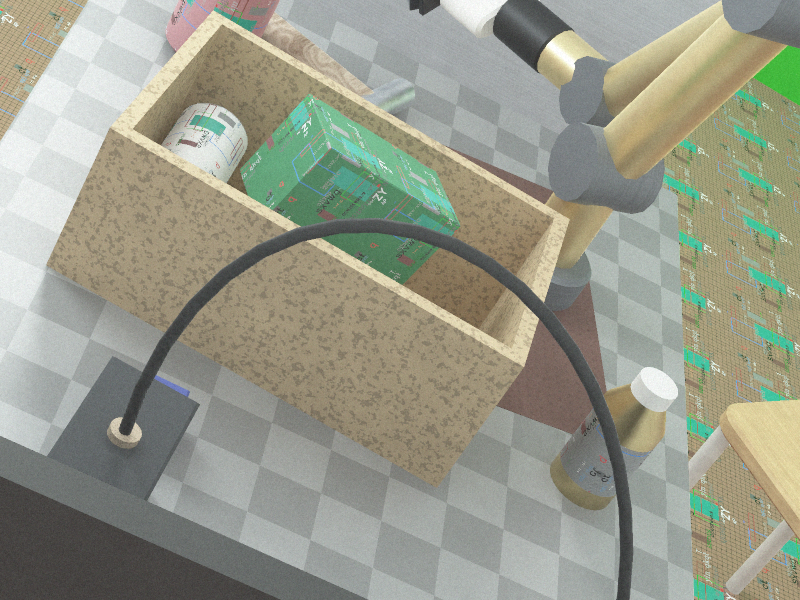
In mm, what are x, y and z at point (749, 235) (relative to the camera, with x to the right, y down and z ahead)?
(799, -147, 3812)

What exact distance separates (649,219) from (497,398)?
0.52 meters

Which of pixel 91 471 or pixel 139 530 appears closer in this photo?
pixel 139 530

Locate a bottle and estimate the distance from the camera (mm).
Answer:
(636, 432), 1141 mm

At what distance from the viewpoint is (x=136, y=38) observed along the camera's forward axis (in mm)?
1361

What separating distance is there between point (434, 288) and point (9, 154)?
1.080 ft

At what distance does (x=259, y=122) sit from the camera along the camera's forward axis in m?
1.23

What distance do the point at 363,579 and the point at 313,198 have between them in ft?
0.81

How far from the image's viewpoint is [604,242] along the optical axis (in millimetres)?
1476

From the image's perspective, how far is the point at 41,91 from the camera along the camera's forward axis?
1.25m

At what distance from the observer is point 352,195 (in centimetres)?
109.0

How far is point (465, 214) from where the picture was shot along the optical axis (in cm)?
122.9

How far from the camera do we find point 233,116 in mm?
1191

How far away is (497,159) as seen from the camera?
4.907ft

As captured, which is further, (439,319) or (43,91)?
(43,91)

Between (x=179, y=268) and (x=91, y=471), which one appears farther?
(x=179, y=268)

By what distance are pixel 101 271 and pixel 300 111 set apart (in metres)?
0.17

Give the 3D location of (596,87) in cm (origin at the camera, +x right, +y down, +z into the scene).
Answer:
(16.7, -18.1, 142.0)
